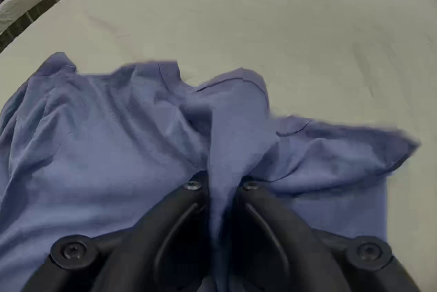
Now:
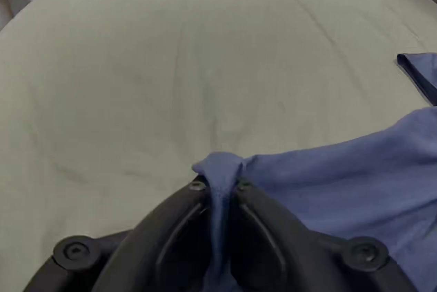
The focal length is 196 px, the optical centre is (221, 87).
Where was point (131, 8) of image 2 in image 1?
out of view
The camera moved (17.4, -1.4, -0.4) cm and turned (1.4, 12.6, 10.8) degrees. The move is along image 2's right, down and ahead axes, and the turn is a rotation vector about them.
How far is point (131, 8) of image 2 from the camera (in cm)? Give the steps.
Same point in image 1: out of view, so can't triangulate
Depth: about 33.7 cm
